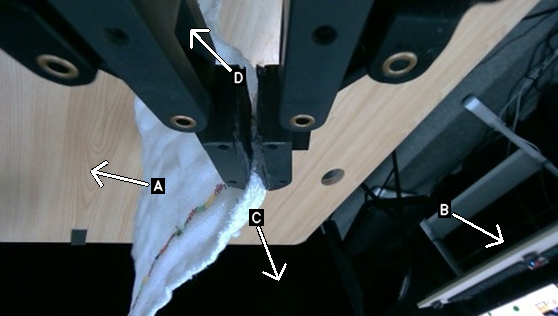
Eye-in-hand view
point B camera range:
172 cm
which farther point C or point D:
point C
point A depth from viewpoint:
39 cm
